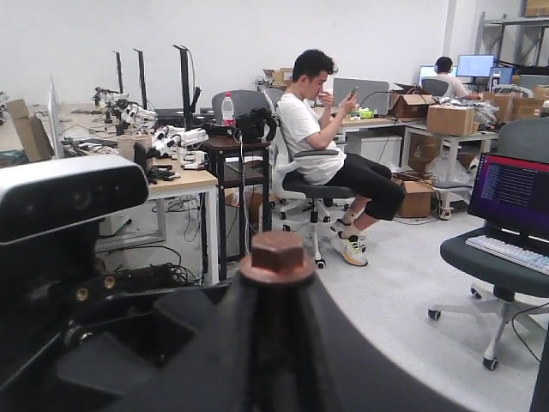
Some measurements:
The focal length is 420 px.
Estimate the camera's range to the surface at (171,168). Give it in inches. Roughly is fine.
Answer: 73 inches or so.
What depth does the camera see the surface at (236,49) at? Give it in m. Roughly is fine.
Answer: Its depth is about 4.42 metres.
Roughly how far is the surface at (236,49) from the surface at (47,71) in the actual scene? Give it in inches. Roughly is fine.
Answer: Around 70 inches.
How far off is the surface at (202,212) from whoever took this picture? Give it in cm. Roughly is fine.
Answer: 217 centimetres, roughly.
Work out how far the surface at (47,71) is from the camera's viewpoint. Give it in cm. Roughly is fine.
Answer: The camera is 374 centimetres from the surface at (47,71).
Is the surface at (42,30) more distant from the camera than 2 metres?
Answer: Yep
